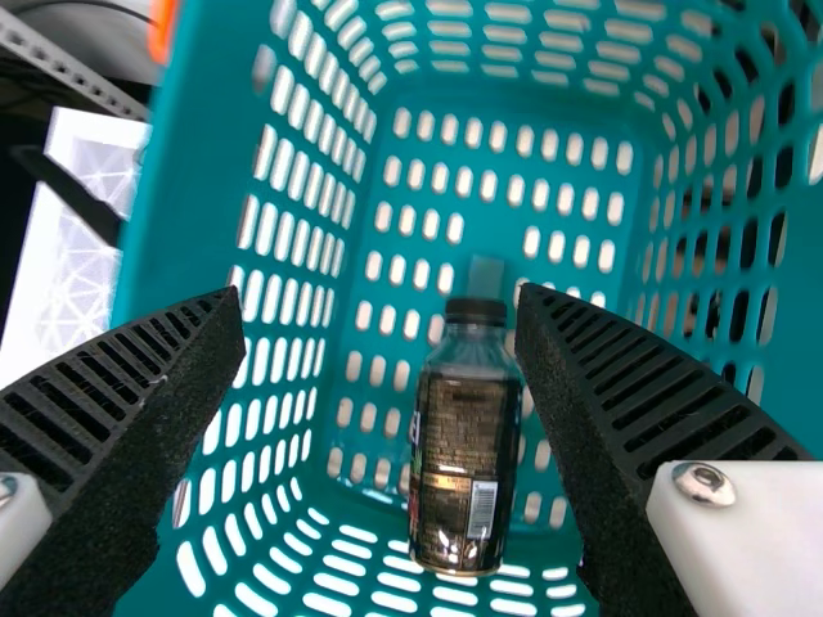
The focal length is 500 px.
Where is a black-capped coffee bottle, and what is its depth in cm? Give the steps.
Location: (466, 450)
Edges: (455, 574), (474, 299)
Apparent span = sqrt((474 - 455)^2 + (574 - 299)^2) = 276 px
Actual span: about 16.6 cm
Distance from the camera = focal length * actual span / apparent span = 500 * 16.6 / 276 = 30.1 cm
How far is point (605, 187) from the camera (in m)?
0.365
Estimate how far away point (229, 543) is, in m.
0.272
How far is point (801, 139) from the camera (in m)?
0.204
